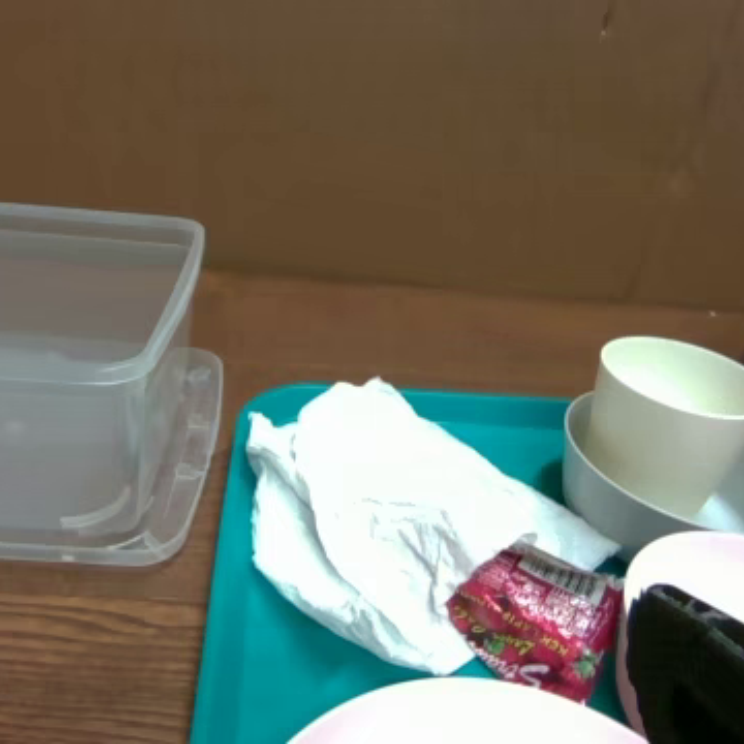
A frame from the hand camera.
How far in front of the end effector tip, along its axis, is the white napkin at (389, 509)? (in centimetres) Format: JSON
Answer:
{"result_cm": 18.0}
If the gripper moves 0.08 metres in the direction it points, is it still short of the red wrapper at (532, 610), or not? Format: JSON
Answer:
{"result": true}
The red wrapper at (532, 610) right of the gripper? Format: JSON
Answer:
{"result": true}
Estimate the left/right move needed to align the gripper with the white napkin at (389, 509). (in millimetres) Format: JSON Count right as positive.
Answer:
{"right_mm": 35}
